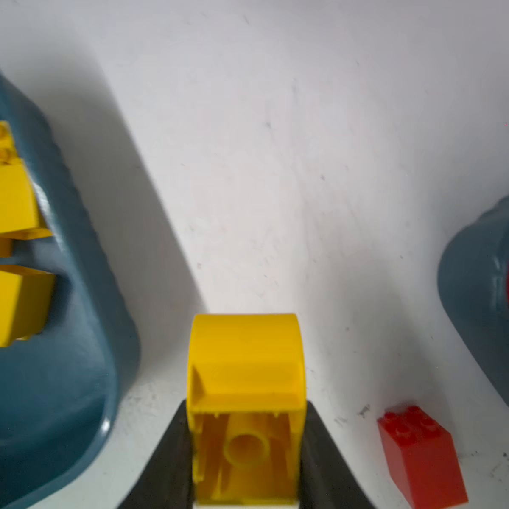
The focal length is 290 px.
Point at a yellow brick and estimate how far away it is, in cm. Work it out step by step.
Position in the image: (247, 352)
Opposite edges: (186, 410), (305, 410)
Size in the image = 305 − 186 = 119 px
Real size ≈ 3.0 cm
Distance from the camera = focal length × real size ÷ size in the image = 290 × 3.0 ÷ 119 = 7.3 cm
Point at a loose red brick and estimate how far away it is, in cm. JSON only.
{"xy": [421, 458], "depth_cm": 16.7}
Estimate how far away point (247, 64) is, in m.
0.21
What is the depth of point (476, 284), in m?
0.15
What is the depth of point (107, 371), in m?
0.14
